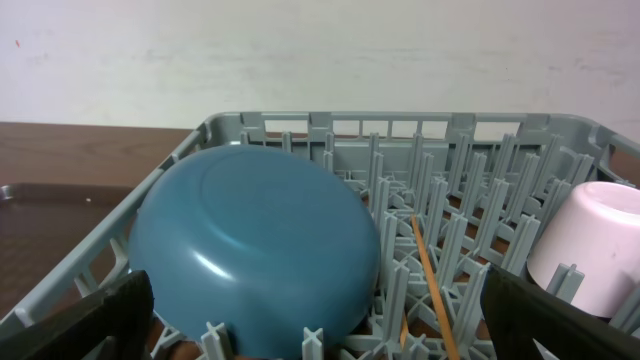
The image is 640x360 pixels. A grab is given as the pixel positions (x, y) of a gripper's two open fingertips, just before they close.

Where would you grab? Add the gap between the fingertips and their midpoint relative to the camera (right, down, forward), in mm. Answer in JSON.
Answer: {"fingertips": [[463, 196], [524, 223]], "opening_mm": 59, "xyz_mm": [168, 30, 309]}

